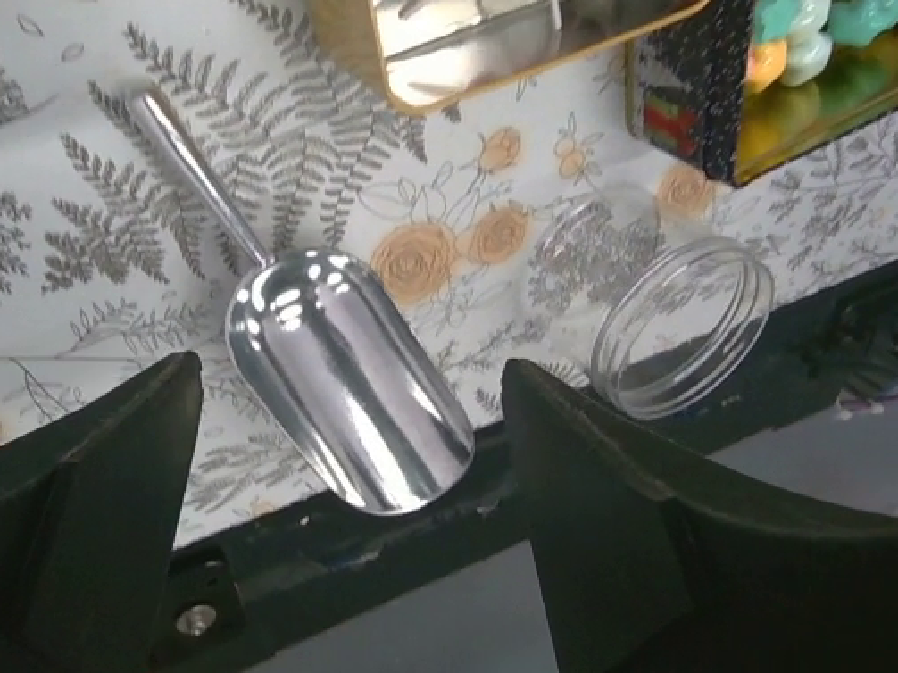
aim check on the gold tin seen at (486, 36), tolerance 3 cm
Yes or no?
no
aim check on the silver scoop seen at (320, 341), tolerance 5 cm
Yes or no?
no
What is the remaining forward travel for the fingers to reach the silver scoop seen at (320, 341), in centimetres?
5.3 cm
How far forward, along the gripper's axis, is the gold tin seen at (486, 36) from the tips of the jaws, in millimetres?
137 mm
